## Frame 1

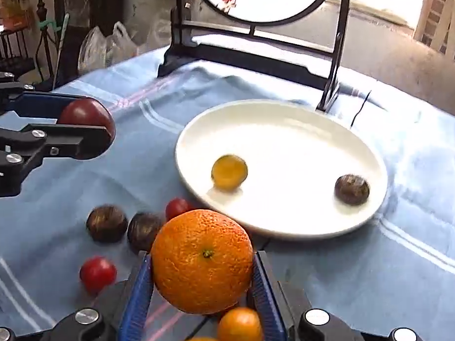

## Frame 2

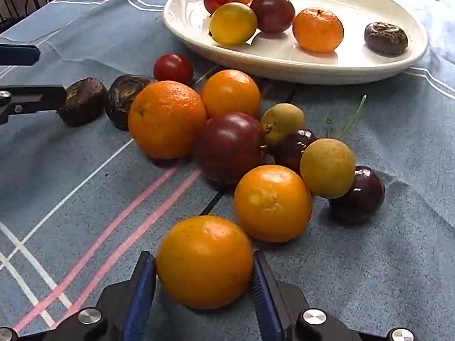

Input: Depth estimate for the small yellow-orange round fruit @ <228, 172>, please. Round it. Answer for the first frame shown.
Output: 31 centimeters.
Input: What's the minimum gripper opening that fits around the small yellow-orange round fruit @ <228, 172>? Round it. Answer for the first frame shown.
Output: I'd say 4 centimeters.
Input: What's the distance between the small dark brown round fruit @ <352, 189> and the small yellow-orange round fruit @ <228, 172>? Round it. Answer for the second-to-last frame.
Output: 14 centimeters
